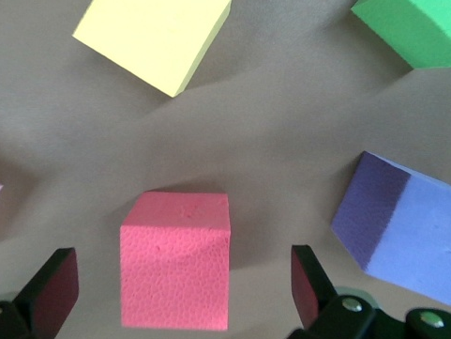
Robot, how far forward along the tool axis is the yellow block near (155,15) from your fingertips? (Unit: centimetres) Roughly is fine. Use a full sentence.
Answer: Ignoring sideways offset, the yellow block near (155,15) is ahead of the fingertips along the gripper's pointing direction by 3 cm.
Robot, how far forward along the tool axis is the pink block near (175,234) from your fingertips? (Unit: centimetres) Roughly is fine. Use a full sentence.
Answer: Ignoring sideways offset, the pink block near (175,234) is ahead of the fingertips along the gripper's pointing direction by 3 cm.
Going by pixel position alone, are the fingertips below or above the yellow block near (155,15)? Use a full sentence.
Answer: In the picture, the fingertips are below the yellow block near (155,15).
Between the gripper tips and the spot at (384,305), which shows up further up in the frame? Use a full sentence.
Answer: In the frame, the gripper tips appear further up.
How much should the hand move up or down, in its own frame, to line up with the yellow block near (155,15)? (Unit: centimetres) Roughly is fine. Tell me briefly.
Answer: The gripper should go 11 cm up.
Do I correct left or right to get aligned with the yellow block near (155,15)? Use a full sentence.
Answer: In this image, the yellow block near (155,15) sits on the gripper's left.
